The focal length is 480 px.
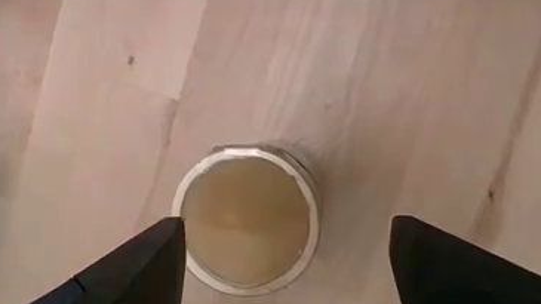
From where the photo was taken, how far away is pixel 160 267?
86 mm

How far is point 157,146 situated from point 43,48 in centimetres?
10.0

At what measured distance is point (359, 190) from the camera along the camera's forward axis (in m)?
0.287

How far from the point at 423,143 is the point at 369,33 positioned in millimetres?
70

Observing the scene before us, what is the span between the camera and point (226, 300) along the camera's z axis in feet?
0.984

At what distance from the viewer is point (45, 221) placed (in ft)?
1.020

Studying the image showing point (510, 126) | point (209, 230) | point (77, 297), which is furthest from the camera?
point (510, 126)

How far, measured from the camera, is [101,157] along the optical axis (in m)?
0.304

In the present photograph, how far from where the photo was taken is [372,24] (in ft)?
0.924

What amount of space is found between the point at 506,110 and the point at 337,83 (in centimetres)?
9.4

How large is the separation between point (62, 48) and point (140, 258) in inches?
10.40

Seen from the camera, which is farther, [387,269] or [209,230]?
[387,269]

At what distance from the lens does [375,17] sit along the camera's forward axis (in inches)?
11.07

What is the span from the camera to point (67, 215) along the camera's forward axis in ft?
1.013

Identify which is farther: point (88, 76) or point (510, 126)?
point (88, 76)

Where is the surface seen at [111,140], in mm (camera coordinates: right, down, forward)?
(-102, -8, 303)

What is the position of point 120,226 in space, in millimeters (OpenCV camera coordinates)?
(-97, 48, 305)

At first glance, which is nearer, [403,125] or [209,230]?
[209,230]

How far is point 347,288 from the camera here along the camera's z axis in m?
0.291

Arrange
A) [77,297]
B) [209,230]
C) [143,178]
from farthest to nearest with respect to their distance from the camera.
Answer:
[143,178] > [209,230] > [77,297]

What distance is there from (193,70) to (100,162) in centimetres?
8.5

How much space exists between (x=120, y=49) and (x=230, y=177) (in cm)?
15.8

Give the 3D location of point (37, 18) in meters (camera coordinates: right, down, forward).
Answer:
(-0.152, -0.087, 0.303)
